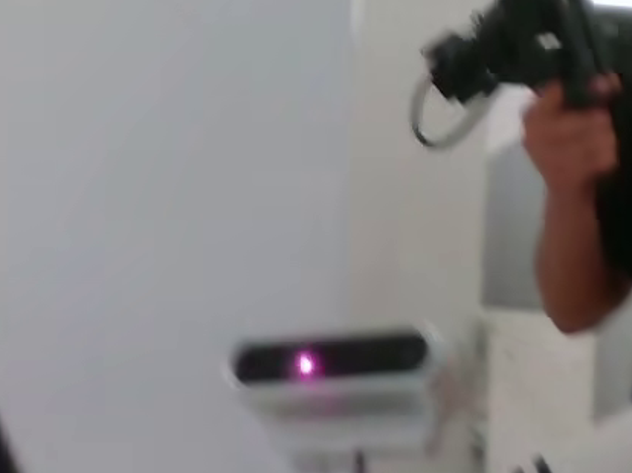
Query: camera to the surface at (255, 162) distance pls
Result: 71.0cm
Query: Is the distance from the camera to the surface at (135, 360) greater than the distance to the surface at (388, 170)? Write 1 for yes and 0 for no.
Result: 0
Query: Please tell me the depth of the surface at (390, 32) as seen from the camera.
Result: 159.5cm
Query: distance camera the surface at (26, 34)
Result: 72.9cm
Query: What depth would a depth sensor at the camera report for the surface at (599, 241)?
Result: 83.1cm
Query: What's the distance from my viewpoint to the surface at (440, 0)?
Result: 161.6cm
